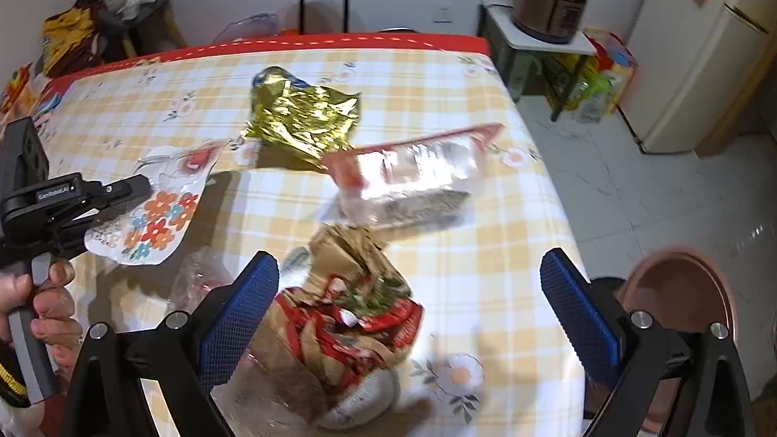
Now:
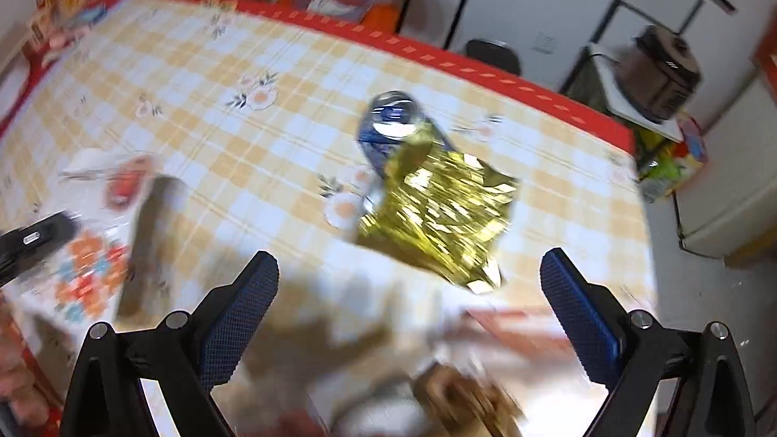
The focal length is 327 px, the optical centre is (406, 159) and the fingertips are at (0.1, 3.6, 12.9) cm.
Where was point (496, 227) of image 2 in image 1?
[347, 124]
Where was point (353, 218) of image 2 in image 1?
[253, 156]
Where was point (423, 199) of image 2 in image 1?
[285, 118]
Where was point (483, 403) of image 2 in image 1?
[351, 241]
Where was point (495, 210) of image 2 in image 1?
[343, 115]
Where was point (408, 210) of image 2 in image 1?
[275, 126]
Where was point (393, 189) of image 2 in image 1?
[261, 116]
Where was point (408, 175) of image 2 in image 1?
[271, 105]
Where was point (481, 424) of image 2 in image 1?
[348, 255]
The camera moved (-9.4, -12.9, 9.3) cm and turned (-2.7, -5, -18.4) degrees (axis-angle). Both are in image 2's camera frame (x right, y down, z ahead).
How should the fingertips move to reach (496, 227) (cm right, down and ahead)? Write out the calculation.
Match in image 1: (347, 124)
Lens distortion: small
Without the rotation = (347, 124) rotated by (2.7, 5, 18.4) degrees = (392, 97)
Parallax in y = 97 - 227 = -130 px
Pixels from centre = 97 - 159 = -62 px
Depth = (focal length * move down - pixels from centre * move ahead) / parallax = (327 * (-12.9) - (-62) * 9.3) / (-130) = (-4218.3 - (-576.6)) / (-130) = -3641.7 / (-130) = 28.0 cm
Right of the camera: about 8.1 cm
Down from the camera: about 6.1 cm
Offset = (right, down, depth) - fingertips = (8.1, 6.1, 28.0) - (0.1, 3.6, 12.9) = (8.0, 2.5, 15.1) cm
Is that point where the fingertips would close? no
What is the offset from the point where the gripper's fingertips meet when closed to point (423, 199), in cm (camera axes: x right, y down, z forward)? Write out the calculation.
Match in image 1: (285, 118)
Lens distortion: small
Without the rotation = (285, 118) rotated by (2.7, 5, 18.4) degrees = (336, 73)
Parallax in y = 73 - 199 = -126 px
Pixels from centre = 73 - 159 = -86 px
Depth = (focal length * move down - pixels from centre * move ahead) / parallax = (327 * (-12.9) - (-86) * 9.3) / (-126) = (-4218.3 - (-799.8)) / (-126) = -3418.5 / (-126) = 27.1 cm
Right of the camera = (x - centre x) * depth / focal length = (423 - 406) * 27.1 / 327 = 1.4 cm
Down from the camera = (y - centre y) * depth / focal length = (199 - 159) * 27.1 / 327 = 3.3 cm
Offset = (right, down, depth) - fingertips = (1.4, 3.3, 27.1) - (0.1, 3.6, 12.9) = (1.3, -0.3, 14.2) cm
Is that point where the fingertips would close? no
